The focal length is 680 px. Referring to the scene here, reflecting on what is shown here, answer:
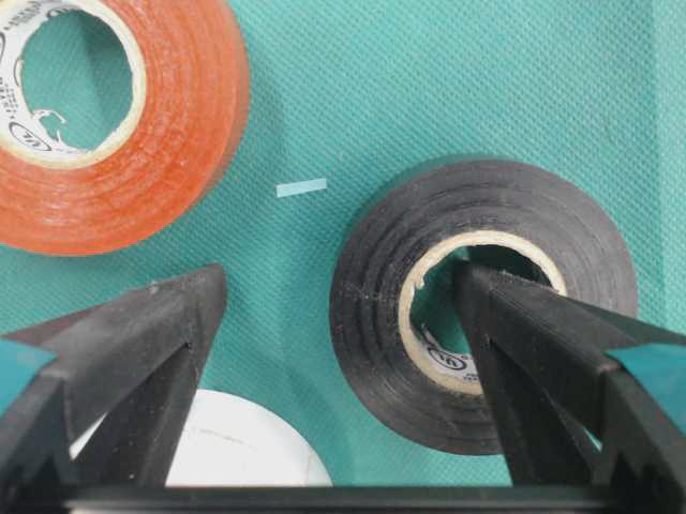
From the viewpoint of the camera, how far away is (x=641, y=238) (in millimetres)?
165

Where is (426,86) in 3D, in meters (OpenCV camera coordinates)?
(0.022, -0.039, 0.159)

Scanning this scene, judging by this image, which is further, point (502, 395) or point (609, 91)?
point (609, 91)

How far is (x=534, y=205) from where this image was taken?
0.472 ft

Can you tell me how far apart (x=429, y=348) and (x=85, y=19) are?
0.110m

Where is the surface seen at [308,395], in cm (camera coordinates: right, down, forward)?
(-0.6, 3.7, 17.6)

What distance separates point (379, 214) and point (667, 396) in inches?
2.84

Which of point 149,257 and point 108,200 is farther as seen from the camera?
point 149,257

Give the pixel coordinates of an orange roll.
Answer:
[119, 119]

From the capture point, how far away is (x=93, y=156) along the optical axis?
14.6 cm

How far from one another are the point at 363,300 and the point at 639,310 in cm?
7.1

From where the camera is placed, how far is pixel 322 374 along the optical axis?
0.572 feet

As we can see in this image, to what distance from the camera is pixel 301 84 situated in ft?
0.524

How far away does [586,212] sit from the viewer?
14.4cm

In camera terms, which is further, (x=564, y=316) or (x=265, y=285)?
(x=265, y=285)

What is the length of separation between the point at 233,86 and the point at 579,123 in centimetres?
8.1

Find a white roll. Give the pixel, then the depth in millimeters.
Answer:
(237, 443), 158 millimeters

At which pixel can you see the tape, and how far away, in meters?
(370, 296), 0.151 meters

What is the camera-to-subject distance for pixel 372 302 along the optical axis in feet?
0.496

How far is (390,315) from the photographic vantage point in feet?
0.497
